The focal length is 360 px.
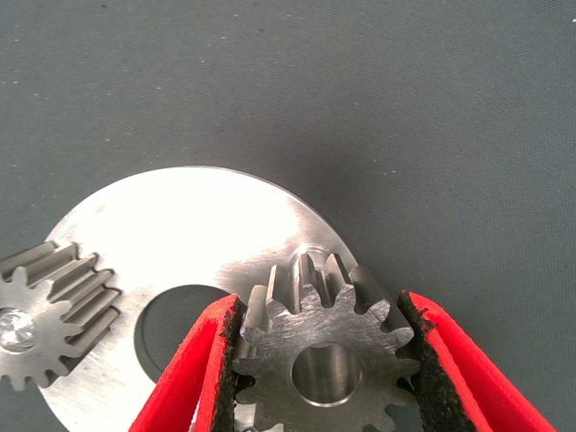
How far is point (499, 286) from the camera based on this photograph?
0.14 m

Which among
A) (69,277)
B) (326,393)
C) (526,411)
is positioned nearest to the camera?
(526,411)

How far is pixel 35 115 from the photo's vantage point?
13.0 cm

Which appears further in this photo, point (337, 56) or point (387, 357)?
point (337, 56)

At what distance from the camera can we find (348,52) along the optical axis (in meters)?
0.13

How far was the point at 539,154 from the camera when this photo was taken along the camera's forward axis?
0.435 ft

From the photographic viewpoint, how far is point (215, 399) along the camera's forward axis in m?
0.06

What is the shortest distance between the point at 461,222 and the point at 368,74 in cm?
6.6

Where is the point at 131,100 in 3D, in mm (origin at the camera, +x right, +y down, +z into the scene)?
(-57, -42, 129)

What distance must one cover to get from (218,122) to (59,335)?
0.286 feet

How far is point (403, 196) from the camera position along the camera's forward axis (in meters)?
0.14

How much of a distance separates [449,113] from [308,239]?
69 millimetres

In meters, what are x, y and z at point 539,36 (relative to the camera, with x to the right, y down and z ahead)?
(0.088, -0.063, 0.125)

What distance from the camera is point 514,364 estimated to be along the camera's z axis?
14.9cm

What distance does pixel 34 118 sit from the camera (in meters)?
0.13

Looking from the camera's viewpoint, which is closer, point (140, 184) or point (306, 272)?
point (306, 272)

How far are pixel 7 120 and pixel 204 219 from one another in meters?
0.08

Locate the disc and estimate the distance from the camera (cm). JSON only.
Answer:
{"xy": [193, 234], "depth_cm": 13.2}

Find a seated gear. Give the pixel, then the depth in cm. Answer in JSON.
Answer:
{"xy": [35, 313], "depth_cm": 10.8}
